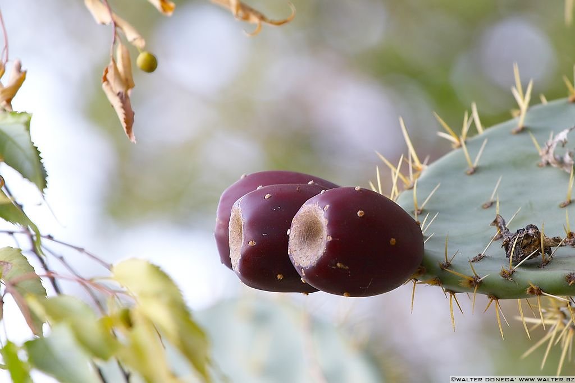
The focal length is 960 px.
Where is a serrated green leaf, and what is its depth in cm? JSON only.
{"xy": [77, 322], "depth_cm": 32.2}
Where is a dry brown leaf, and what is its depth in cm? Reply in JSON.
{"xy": [119, 97], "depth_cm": 42.1}
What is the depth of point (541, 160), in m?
0.548
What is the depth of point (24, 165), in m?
0.357
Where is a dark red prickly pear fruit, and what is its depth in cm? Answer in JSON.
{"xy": [354, 243], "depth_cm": 39.1}
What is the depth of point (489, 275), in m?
0.437
